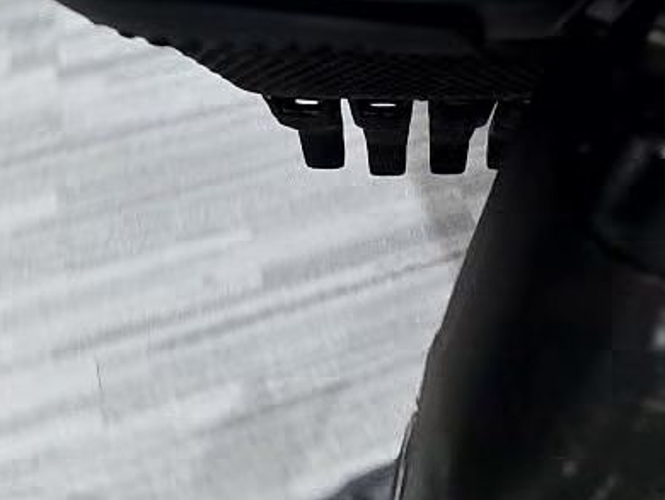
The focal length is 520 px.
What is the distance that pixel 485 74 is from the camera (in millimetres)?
69

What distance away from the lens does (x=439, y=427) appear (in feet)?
0.237

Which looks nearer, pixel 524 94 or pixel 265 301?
pixel 524 94

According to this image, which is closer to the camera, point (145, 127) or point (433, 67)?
point (433, 67)

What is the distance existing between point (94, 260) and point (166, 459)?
0.275 m

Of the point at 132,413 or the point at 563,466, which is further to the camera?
the point at 132,413

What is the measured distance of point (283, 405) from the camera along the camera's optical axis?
2.069ft

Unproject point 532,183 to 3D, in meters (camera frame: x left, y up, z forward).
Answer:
(-0.022, 0.007, 0.054)

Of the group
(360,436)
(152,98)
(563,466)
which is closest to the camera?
(563,466)

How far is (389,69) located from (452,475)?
0.058 m

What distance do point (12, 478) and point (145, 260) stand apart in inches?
10.75

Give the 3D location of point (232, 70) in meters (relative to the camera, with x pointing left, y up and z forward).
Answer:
(0.014, 0.026, 0.080)

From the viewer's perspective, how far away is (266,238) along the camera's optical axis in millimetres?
720

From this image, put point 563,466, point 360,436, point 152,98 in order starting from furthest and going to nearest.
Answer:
point 152,98, point 360,436, point 563,466

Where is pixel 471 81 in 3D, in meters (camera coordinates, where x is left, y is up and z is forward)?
(-0.020, 0.024, 0.072)

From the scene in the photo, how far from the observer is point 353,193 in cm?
73.2

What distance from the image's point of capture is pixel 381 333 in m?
0.647

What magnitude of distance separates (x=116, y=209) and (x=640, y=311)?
787mm

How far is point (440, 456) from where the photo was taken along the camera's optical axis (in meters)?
0.072

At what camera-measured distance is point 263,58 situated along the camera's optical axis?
2.86 inches

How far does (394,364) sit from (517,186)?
1.948ft

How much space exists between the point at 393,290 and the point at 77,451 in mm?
398

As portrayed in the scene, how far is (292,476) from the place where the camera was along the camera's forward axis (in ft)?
1.961
